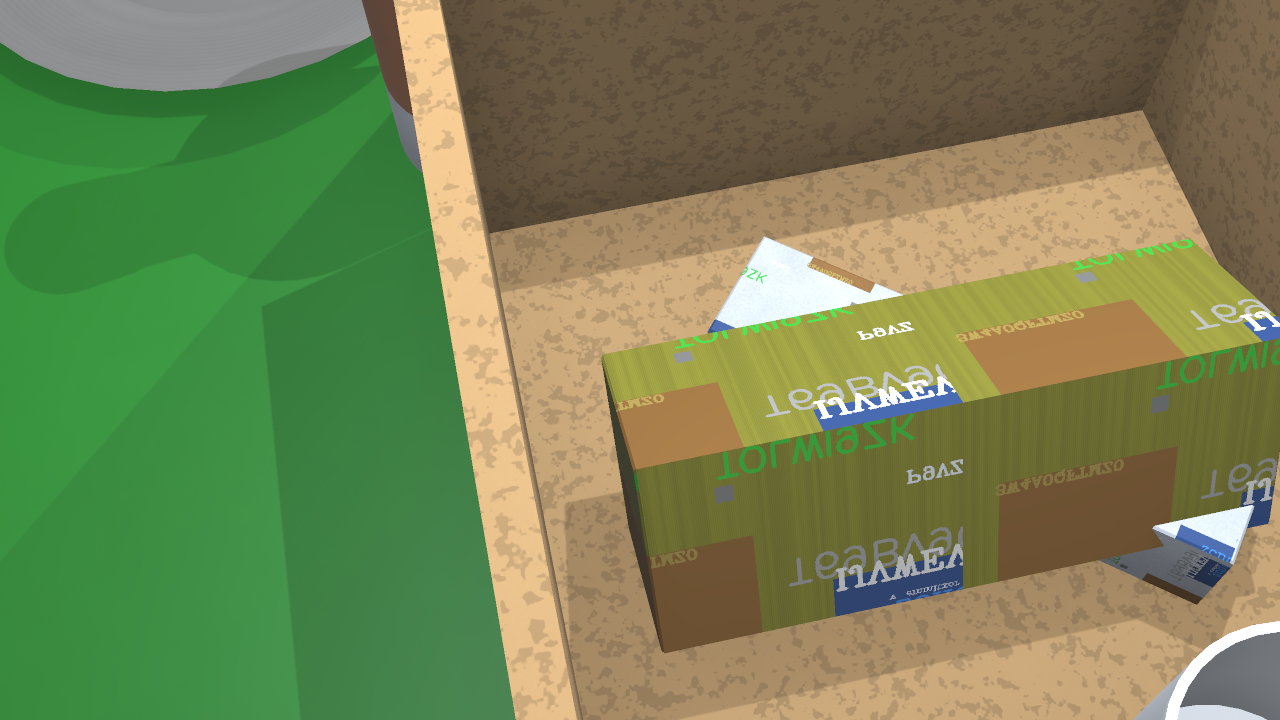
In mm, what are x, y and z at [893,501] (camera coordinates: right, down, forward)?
(77, 43, 435)

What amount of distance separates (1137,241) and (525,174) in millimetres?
240

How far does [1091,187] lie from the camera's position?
572 millimetres

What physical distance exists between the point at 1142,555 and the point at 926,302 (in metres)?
0.112

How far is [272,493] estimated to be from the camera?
0.519 m

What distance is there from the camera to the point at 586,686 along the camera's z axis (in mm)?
478

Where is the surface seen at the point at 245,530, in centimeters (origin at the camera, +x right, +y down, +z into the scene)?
(-14.2, 6.1, 51.2)

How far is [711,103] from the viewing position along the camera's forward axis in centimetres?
52.8

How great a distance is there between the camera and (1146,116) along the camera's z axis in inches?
23.17

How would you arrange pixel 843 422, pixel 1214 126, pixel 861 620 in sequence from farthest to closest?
pixel 1214 126 → pixel 861 620 → pixel 843 422

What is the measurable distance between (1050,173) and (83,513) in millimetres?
395

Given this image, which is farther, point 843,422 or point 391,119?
point 391,119

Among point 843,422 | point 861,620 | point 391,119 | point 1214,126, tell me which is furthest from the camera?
point 391,119

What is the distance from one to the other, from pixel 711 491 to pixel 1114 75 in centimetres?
26.9

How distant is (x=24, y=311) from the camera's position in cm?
56.0

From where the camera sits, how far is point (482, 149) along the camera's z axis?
523 millimetres

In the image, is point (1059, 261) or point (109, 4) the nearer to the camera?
point (1059, 261)

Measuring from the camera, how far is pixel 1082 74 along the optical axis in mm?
561

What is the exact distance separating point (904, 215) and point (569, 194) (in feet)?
0.438

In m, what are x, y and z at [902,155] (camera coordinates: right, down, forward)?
(0.107, -0.084, 0.583)

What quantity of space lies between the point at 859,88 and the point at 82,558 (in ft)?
1.090

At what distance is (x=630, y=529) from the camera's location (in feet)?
1.621
